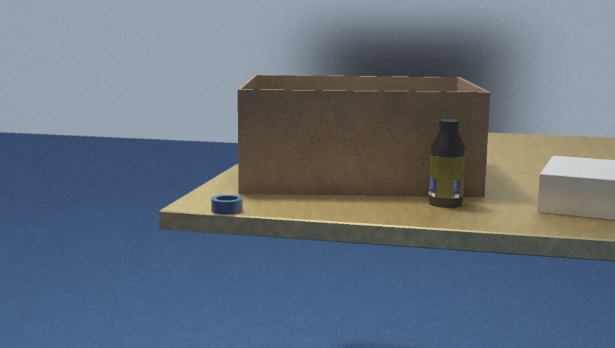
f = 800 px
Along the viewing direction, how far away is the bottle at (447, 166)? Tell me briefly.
Somewhere near 4.0 feet.
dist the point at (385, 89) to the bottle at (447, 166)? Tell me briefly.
Roughly 1.3 feet in a straight line.
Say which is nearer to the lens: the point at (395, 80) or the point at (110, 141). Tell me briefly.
The point at (395, 80).
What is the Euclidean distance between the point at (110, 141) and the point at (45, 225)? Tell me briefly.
About 8.1 feet.
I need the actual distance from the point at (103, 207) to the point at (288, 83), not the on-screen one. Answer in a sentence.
I'd say 9.0 feet.
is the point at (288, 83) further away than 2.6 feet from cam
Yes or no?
yes
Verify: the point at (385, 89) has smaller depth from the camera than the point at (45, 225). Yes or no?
yes
